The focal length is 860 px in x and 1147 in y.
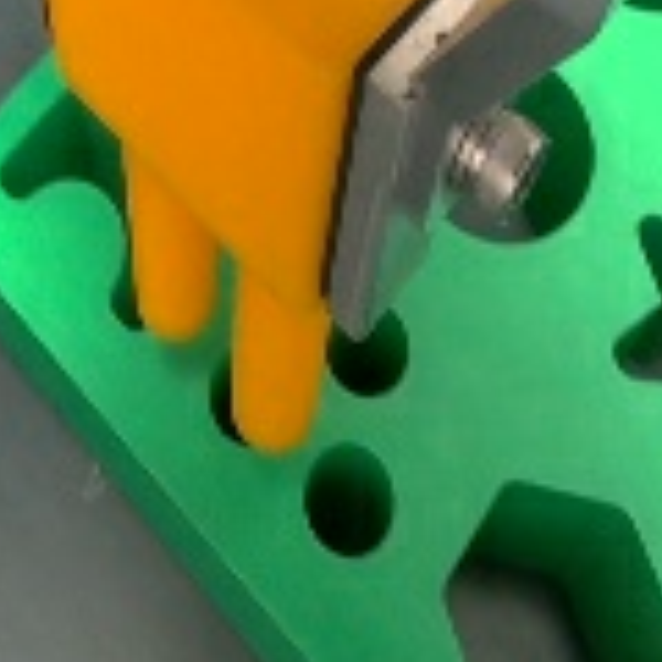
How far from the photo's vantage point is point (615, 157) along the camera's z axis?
10.10 inches

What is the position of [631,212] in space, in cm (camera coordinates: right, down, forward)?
(8.0, -2.5, 25.0)

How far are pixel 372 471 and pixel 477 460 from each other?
0.084 ft

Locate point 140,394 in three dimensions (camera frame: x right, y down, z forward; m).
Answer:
(-0.049, 0.012, 0.220)

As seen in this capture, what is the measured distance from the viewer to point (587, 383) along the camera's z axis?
232 millimetres

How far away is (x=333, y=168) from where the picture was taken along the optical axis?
0.412 feet

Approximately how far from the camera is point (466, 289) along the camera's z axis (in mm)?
238

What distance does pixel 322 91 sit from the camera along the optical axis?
11.7 centimetres

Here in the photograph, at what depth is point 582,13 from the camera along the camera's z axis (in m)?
0.099

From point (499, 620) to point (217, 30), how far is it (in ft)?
0.582

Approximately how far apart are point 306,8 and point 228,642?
0.551 ft

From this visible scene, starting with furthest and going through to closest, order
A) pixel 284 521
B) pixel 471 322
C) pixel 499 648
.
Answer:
pixel 499 648
pixel 471 322
pixel 284 521

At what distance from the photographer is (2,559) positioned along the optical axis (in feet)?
0.824

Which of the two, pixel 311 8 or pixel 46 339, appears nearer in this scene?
pixel 311 8

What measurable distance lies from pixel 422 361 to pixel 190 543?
2.74 inches

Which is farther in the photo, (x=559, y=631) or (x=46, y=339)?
(x=559, y=631)

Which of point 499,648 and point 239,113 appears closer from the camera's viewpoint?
point 239,113

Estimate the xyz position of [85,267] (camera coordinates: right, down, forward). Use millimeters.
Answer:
(-68, -13, 231)

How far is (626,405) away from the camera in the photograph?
231 millimetres

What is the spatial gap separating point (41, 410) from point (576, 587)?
163 millimetres

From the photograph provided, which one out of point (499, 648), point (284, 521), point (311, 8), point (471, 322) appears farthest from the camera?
point (499, 648)

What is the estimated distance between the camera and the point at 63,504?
0.259m
